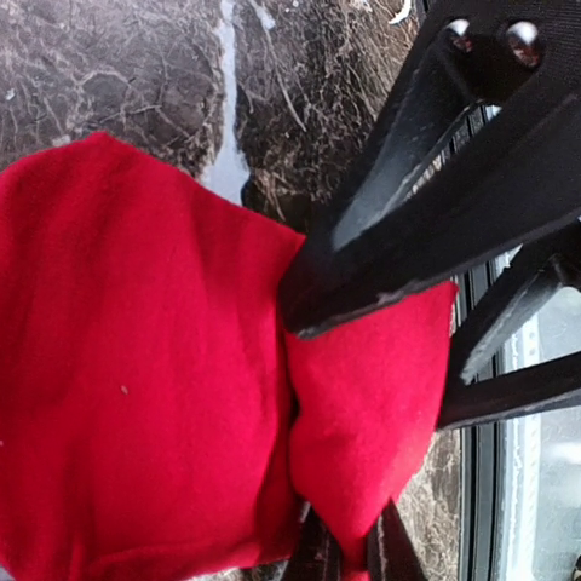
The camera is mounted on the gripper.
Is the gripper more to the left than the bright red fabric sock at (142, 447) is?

Nope.

